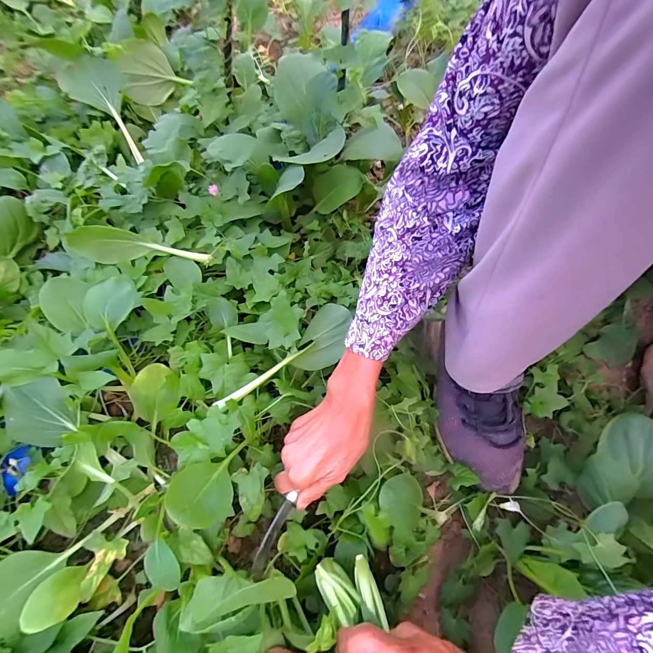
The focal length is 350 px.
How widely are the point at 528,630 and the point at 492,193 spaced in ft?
0.969

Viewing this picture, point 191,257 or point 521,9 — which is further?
point 191,257

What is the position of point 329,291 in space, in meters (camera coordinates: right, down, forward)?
(0.004, -0.042, 0.425)

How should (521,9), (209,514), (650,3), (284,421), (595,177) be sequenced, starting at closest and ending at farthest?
1. (650,3)
2. (595,177)
3. (521,9)
4. (209,514)
5. (284,421)

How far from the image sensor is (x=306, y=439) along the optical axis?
32.2 cm

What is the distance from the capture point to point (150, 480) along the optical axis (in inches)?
14.72

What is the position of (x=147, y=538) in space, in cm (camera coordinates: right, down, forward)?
(-16.9, 19.9, 33.0)

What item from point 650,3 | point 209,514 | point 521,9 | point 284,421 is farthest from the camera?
point 284,421

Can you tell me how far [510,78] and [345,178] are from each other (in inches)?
9.75

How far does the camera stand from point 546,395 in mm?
395

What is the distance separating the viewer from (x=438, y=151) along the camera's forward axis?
26.4 centimetres

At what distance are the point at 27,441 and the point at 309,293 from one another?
0.324m

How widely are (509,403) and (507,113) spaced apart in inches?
11.35

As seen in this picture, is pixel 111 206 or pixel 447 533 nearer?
pixel 447 533

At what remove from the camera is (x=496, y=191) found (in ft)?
0.752

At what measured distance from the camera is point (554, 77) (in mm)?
161

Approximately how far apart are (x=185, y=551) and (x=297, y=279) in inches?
11.78

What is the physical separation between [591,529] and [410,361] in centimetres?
21.5

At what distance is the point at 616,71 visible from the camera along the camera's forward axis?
13.2 centimetres

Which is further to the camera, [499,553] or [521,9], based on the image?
[499,553]

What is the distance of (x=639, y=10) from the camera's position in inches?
4.77

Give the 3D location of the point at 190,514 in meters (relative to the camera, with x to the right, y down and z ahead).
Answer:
(-0.108, 0.150, 0.280)

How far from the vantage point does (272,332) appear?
379mm
